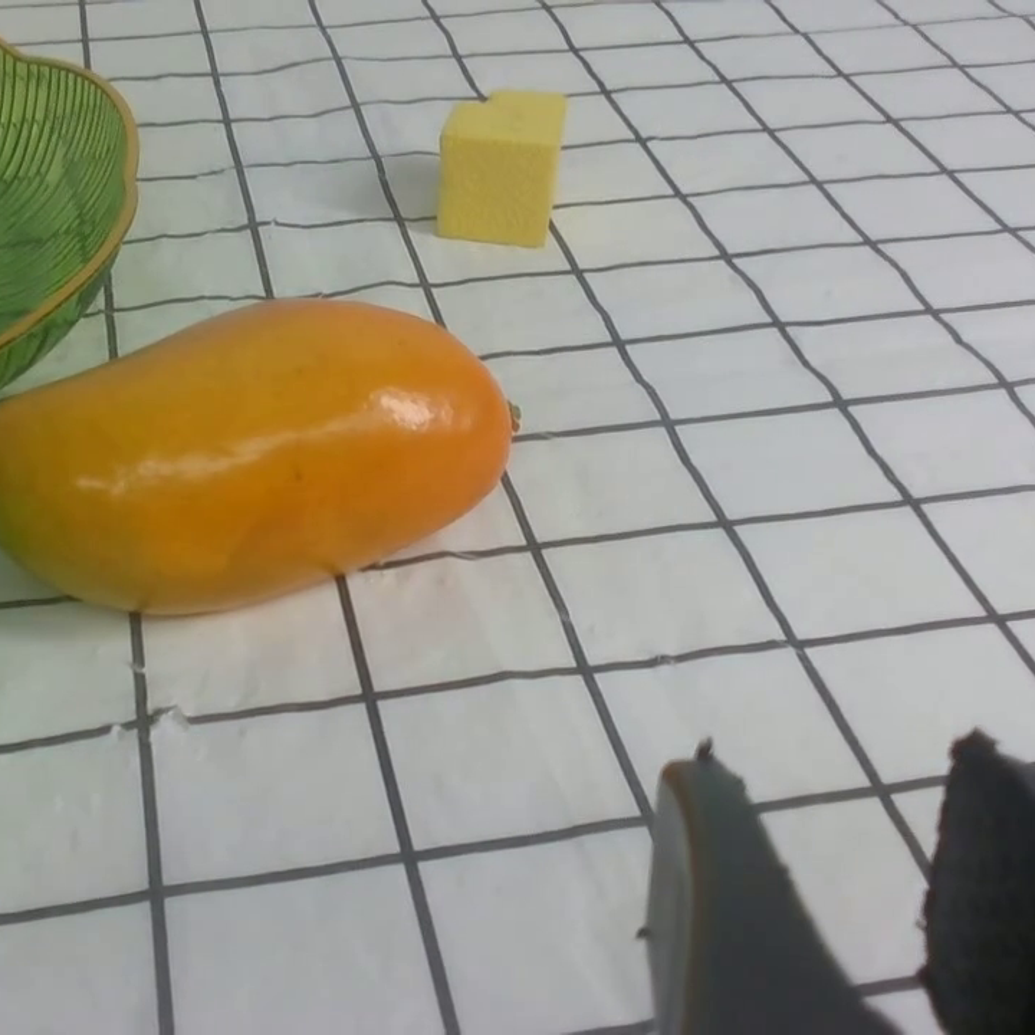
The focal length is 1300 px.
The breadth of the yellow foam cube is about 0.04 m.
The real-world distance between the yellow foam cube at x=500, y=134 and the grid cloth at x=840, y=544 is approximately 0.17 m.
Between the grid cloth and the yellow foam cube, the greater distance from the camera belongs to the yellow foam cube.
